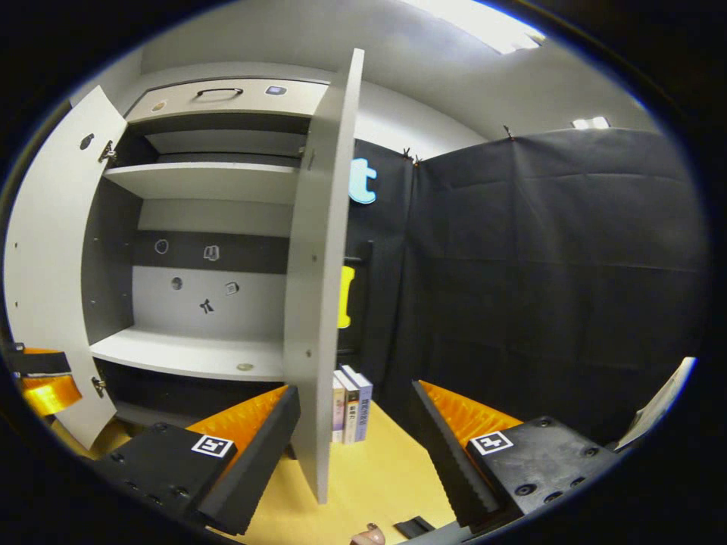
Question: Is pixel (x=162, y=350) set back farther from the camera than pixel (x=431, y=210)?
Answer: nope

Question: need distance pixel (x=414, y=163) to pixel (x=400, y=144)
Answer in a sentence.
Answer: The direct distance between pixel (x=414, y=163) and pixel (x=400, y=144) works out to 0.173 m.

Question: Would you say pixel (x=400, y=144) is behind pixel (x=257, y=105), depth-wise, from the camera's view?
Answer: yep

Question: Pixel (x=397, y=189) and pixel (x=460, y=253): which of them is farther from the lens? Answer in a sentence.
Answer: Seen from the camera, of pixel (x=397, y=189) and pixel (x=460, y=253) the further one is pixel (x=397, y=189).

Question: Give the depth of pixel (x=414, y=163) relative to the camera. Answer in a sentence.
Answer: Pixel (x=414, y=163) is at a depth of 1.262 m.

Question: What distance separates pixel (x=431, y=210) from pixel (x=257, y=105)? Answer in a sentence.
Answer: The distance from pixel (x=431, y=210) to pixel (x=257, y=105) is 0.967 m.

